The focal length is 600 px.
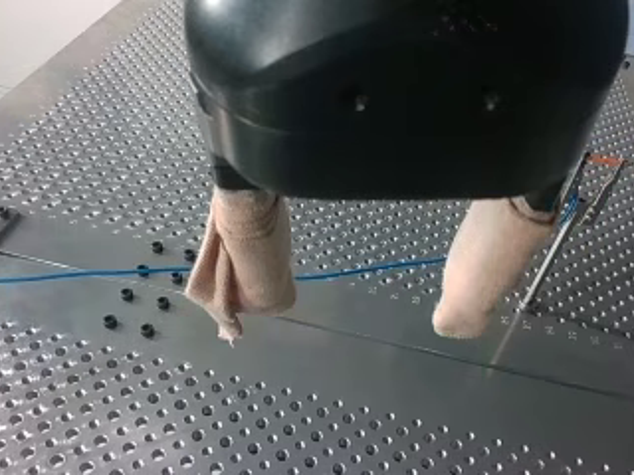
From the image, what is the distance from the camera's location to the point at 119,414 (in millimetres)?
422

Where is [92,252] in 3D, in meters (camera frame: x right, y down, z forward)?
(-0.196, 0.013, 0.535)

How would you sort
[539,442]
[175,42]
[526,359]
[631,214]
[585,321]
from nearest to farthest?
[539,442] → [526,359] → [585,321] → [631,214] → [175,42]

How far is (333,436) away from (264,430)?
1.95 inches

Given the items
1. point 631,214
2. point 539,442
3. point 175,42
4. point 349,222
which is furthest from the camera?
point 175,42

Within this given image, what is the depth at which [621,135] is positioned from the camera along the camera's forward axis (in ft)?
2.613

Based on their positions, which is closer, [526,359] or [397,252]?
[526,359]

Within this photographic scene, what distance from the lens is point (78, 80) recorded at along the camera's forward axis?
74.3cm

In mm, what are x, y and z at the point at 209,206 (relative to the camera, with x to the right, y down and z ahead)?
(-106, -30, 599)

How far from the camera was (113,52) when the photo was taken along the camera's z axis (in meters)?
0.803

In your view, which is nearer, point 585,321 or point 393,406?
point 393,406

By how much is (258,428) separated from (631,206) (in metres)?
0.502

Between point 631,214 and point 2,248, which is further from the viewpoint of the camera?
point 631,214

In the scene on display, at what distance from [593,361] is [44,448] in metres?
0.428

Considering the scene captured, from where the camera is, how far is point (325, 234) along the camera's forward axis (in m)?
0.587

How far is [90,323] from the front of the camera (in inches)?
18.79

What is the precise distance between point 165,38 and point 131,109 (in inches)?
7.37

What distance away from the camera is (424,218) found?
621 mm

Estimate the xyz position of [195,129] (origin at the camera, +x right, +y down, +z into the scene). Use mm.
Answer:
(-138, -123, 695)

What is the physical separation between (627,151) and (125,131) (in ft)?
2.015

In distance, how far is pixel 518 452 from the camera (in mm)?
432

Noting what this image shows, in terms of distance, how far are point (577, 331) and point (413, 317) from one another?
14.9 centimetres

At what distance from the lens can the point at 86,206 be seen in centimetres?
57.9
